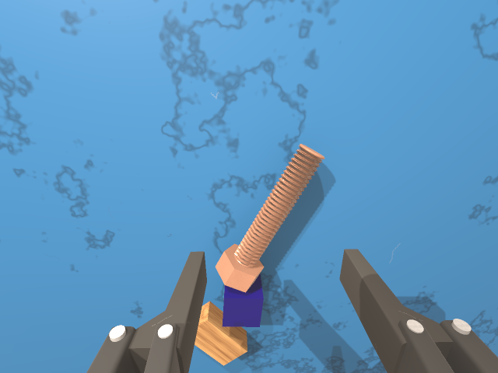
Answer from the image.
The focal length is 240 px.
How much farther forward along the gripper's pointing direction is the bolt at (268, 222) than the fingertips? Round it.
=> 5 centimetres
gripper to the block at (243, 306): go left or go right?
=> left
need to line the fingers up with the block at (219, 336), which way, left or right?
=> left
